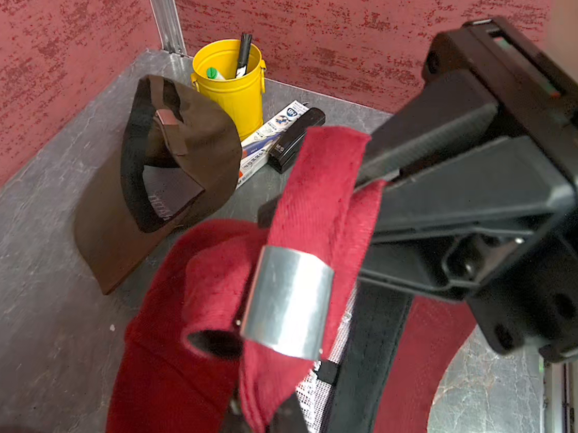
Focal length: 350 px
<question>How wide is the silver metal buckle, so I know how far to open the claw, in cm? Roughly is fine.</question>
<answer>2 centimetres</answer>
<question>How far off is the silver metal buckle from whoever took this picture, in cm? Roughly is fine.</question>
<answer>8 centimetres</answer>
